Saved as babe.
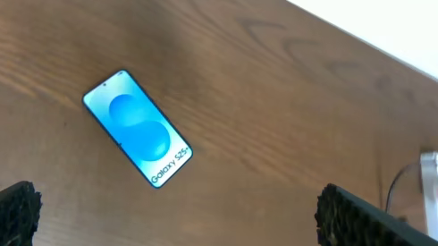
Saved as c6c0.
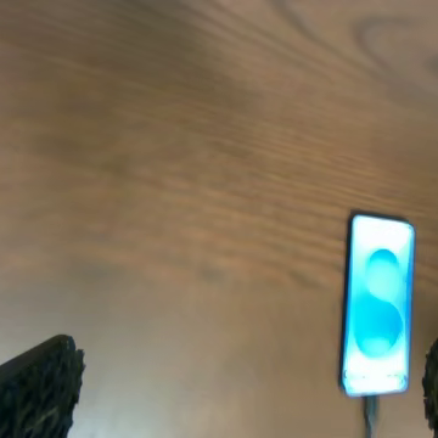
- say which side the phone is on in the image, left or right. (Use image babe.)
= left
